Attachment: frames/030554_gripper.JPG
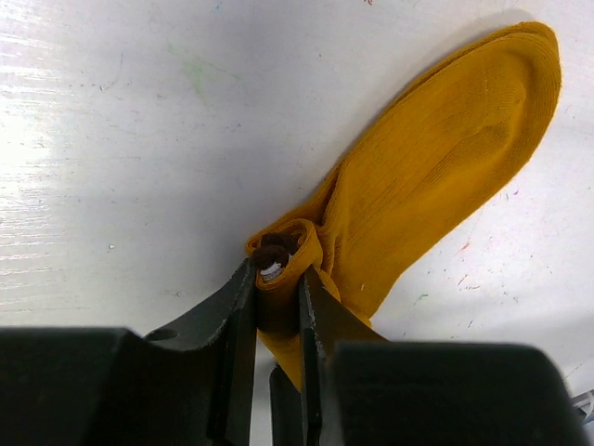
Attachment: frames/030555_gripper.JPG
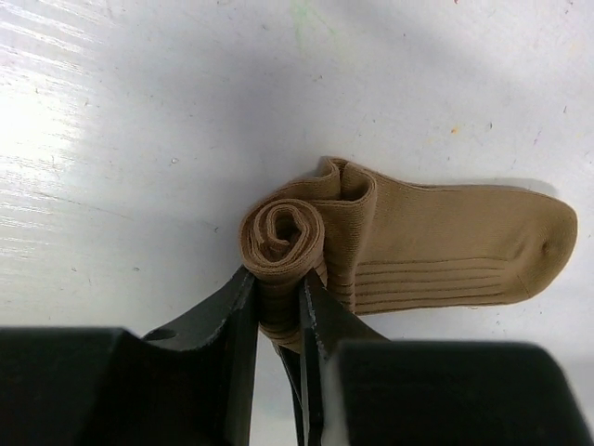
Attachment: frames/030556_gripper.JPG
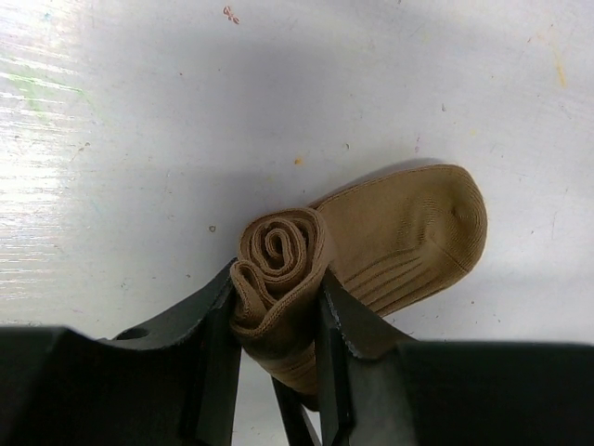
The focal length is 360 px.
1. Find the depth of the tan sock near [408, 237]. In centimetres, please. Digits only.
17.2
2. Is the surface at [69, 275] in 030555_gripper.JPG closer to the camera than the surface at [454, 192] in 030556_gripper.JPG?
yes
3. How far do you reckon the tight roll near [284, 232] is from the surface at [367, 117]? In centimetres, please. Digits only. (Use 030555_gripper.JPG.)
5.9
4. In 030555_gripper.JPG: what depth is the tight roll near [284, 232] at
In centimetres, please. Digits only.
14.7
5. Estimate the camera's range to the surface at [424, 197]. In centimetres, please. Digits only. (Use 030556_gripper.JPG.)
16.6
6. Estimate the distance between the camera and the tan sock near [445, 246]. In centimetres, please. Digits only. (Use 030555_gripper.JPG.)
20.0
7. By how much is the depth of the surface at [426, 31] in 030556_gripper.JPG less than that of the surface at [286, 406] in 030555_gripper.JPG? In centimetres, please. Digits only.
8.5
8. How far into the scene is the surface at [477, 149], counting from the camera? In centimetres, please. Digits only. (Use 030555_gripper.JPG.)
18.0
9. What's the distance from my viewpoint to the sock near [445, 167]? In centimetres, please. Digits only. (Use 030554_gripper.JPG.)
16.6
